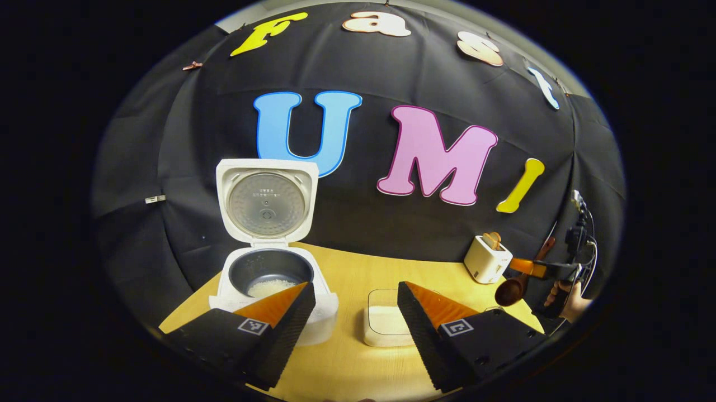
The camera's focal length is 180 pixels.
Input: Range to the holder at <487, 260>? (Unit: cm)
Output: approximately 53.9cm
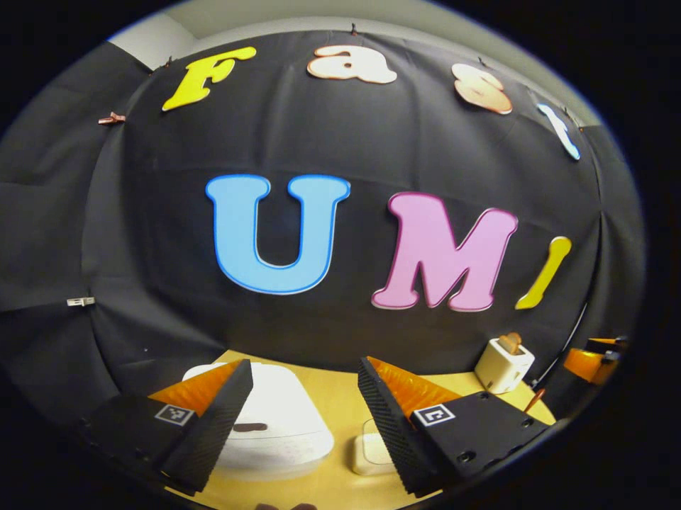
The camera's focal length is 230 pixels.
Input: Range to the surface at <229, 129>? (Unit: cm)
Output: approximately 43.1cm
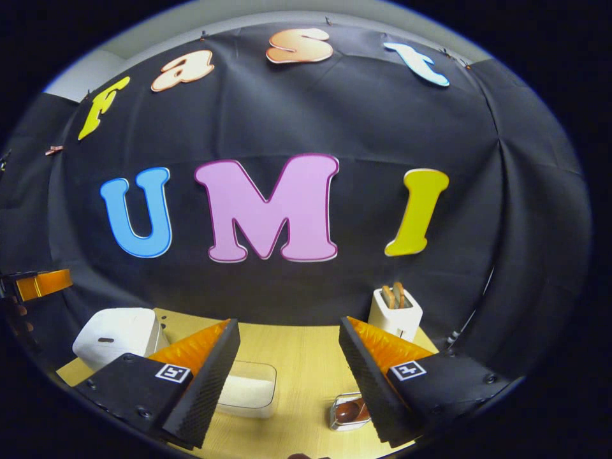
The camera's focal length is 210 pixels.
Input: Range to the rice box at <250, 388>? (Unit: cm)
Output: approximately 35.4cm
